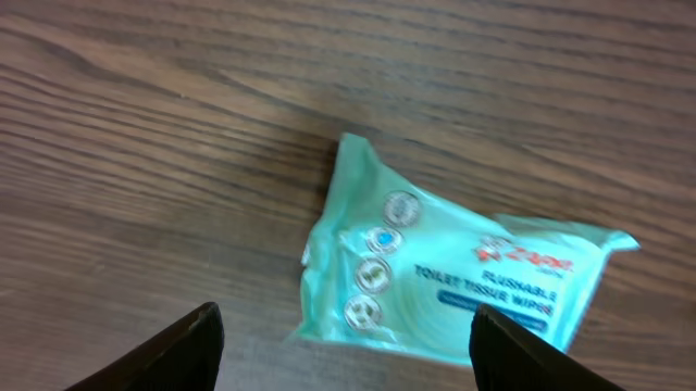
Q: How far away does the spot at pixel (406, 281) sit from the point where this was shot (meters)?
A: 0.143 m.
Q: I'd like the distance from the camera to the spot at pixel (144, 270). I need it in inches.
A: 6.3 in.
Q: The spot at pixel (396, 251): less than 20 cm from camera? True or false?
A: True.
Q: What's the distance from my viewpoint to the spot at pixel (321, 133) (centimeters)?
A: 15.4 cm.
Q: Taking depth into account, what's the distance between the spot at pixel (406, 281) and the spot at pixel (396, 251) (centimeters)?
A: 1.4 cm.
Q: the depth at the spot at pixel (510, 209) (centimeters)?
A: 16.1 cm.
